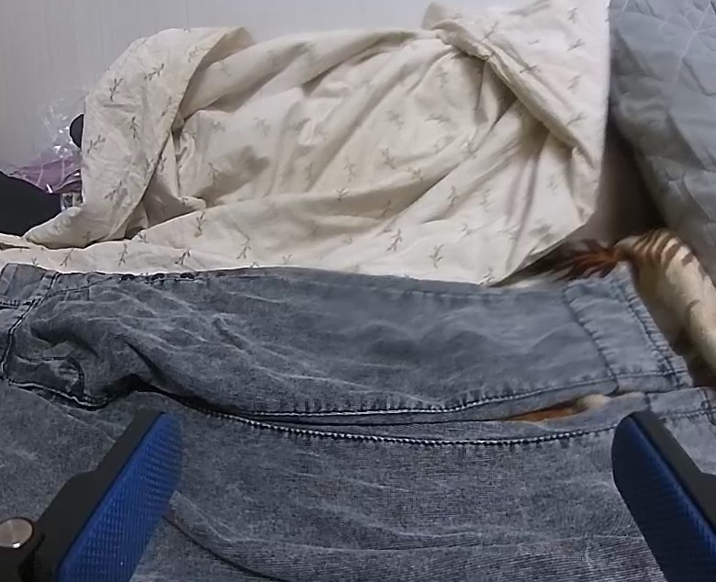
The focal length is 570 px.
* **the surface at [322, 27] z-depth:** 32.6 inches
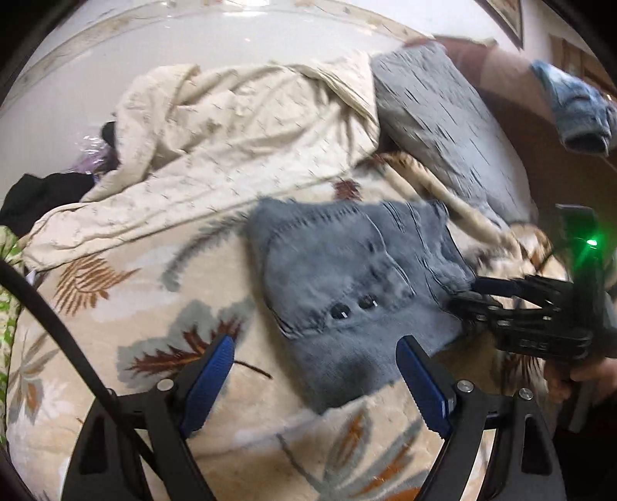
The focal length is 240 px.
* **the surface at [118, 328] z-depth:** 7.1 inches
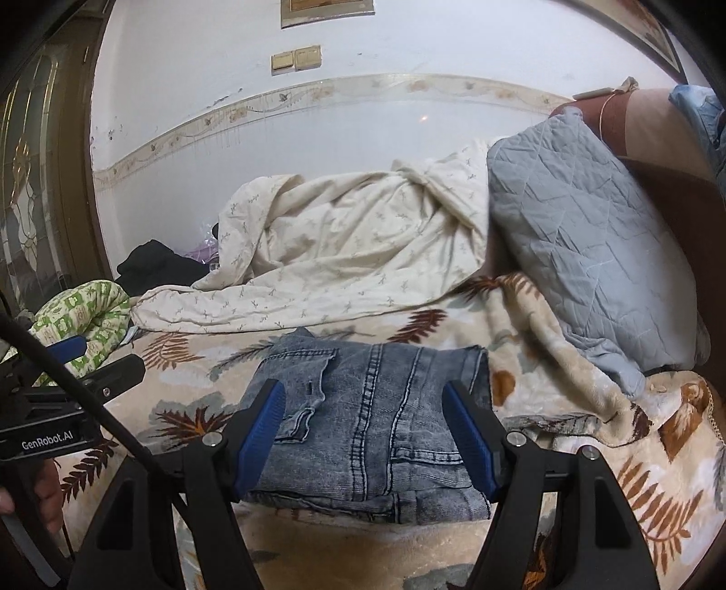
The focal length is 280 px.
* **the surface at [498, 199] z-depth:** 19.7 inches
